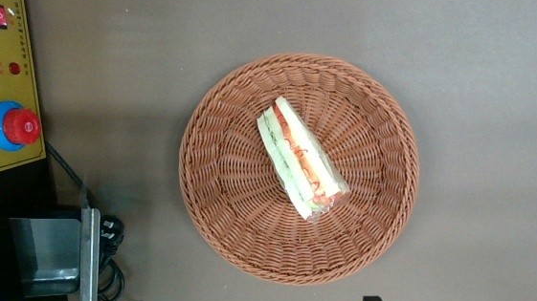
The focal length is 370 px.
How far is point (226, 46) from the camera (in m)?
0.467
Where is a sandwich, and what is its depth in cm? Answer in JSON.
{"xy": [300, 158], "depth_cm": 39.6}
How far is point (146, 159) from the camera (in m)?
0.506
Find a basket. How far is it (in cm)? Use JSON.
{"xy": [379, 226], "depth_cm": 48.3}
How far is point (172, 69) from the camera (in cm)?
47.5
